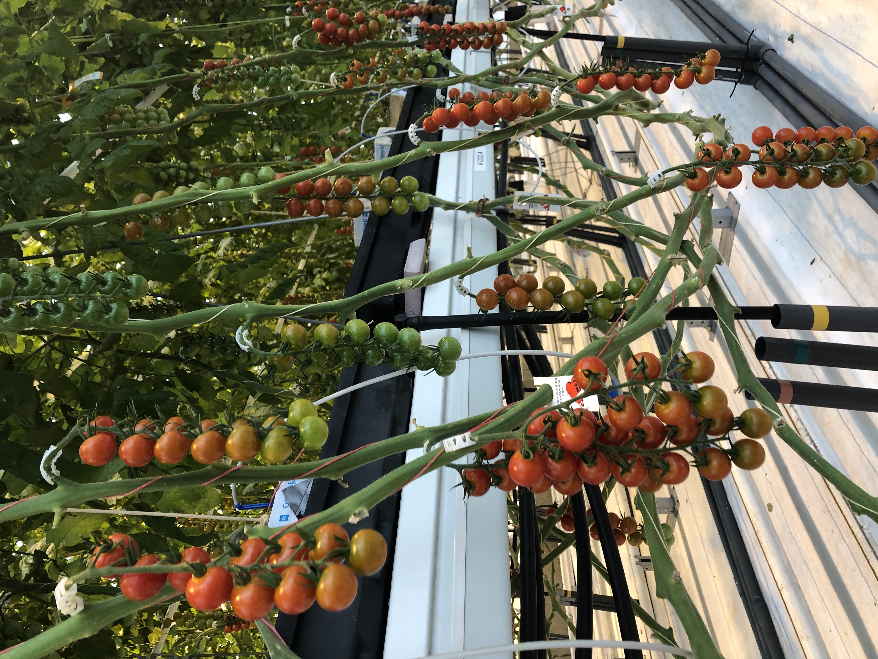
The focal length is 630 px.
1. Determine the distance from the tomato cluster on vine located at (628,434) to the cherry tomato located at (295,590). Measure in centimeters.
24.6
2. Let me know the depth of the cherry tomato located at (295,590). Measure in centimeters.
34.6
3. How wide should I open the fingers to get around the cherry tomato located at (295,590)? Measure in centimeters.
2.8
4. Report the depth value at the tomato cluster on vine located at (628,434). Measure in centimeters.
44.8
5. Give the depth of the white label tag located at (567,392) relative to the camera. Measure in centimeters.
52.2
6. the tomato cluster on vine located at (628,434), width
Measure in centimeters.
9.6
